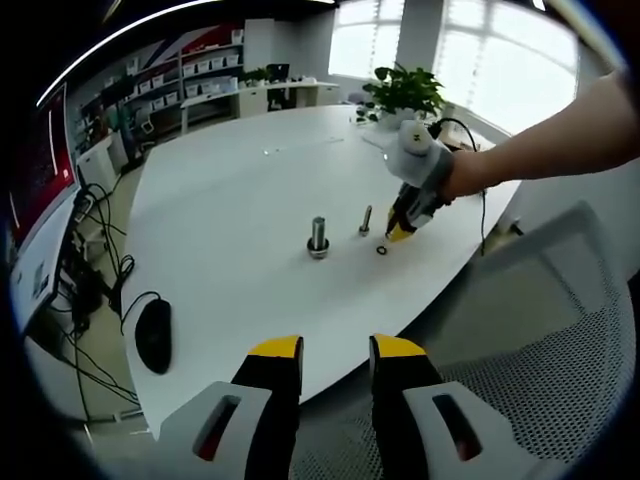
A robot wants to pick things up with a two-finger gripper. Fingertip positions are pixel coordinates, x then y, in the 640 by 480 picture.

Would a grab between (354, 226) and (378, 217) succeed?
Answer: Yes

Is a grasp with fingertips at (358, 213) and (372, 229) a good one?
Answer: Yes

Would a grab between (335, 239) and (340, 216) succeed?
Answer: No

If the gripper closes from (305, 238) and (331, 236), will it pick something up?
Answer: Yes

